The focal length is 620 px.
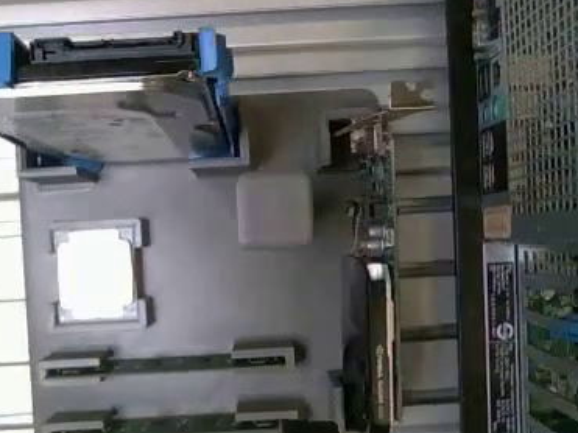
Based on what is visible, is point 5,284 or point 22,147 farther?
point 5,284

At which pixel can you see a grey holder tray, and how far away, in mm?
(279, 204), 230 mm

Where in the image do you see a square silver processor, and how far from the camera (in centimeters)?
(95,273), 34.8 centimeters

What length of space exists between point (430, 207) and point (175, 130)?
0.561ft

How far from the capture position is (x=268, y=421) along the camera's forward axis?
343mm

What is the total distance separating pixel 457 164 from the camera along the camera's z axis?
36.5cm

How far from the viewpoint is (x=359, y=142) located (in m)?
0.318

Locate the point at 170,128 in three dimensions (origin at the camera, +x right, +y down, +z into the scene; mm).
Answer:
(-55, -40, 283)

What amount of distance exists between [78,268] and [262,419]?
0.449 ft

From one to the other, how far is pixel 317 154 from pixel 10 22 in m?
0.207

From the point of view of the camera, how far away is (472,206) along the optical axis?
365mm

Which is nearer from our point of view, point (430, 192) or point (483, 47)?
point (483, 47)

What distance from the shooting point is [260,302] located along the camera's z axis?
14.32 inches

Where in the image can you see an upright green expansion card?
(373,293)

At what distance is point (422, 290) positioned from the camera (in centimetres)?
37.7

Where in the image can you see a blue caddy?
(78,97)

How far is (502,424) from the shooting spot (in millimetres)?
358

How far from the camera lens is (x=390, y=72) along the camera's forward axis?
1.260ft

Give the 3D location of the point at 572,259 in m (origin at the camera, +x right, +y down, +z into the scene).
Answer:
(0.117, 0.018, 0.257)

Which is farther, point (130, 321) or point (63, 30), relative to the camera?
point (63, 30)

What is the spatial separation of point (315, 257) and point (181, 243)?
0.263ft
